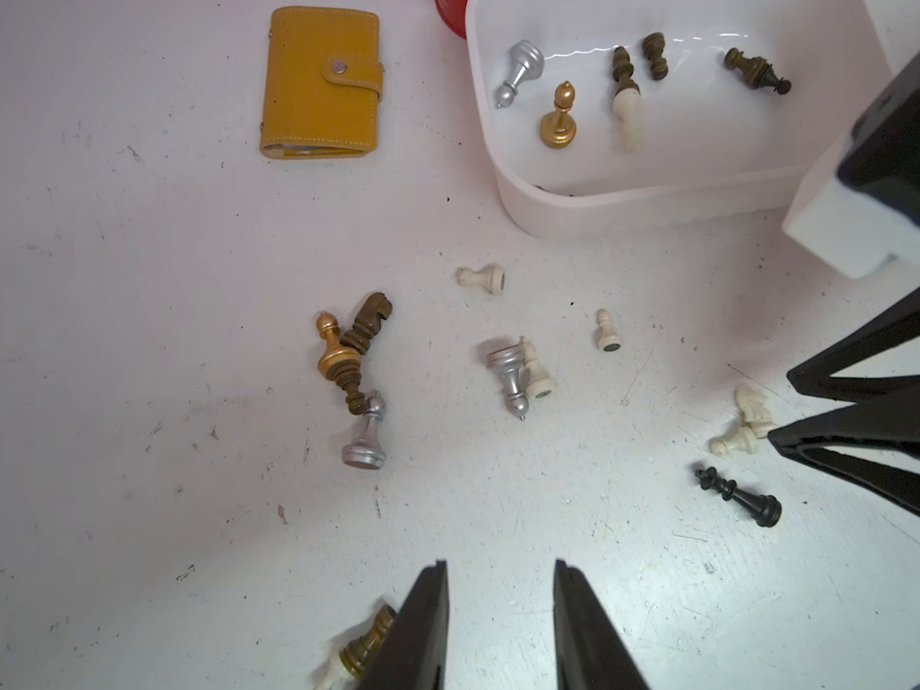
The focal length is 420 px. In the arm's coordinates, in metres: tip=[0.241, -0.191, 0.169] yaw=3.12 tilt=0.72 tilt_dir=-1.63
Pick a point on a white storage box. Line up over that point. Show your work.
White storage box: at (642, 196)
Going straight down, the gripper lands at: (488, 516)
Error right in the picture: about 0.081 m
Error up in the picture: about 0.155 m
Picture right, in the arm's axes = (cos(yaw), sin(yaw)) = (cos(3.12), sin(3.12)) = (-1.000, 0.022)
Picture up, in the arm's axes = (-sin(yaw), cos(yaw)) = (-0.022, -1.000)
Move = error right * picture right + error up * picture up = 0.081 * (-1.000, 0.022) + 0.155 * (-0.022, -1.000) = (-0.084, -0.153) m
Goal = tip + move = (0.241, -0.191) + (-0.084, -0.153) = (0.157, -0.344) m
Distance to move = sqrt((-0.084)^2 + (-0.153)^2) = 0.175 m
Already lined up (within 0.02 m)? 0.175 >= 0.02, so no
